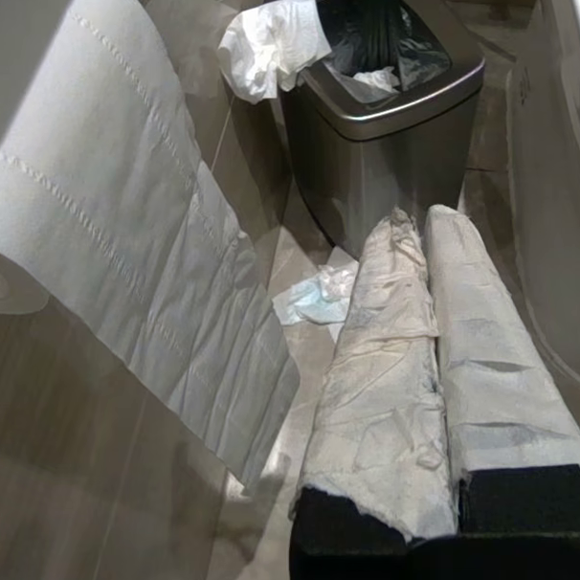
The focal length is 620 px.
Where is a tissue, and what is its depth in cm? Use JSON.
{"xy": [273, 42], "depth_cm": 63.7}
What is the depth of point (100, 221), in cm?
20.1
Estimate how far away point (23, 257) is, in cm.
16.5
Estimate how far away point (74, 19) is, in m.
0.192
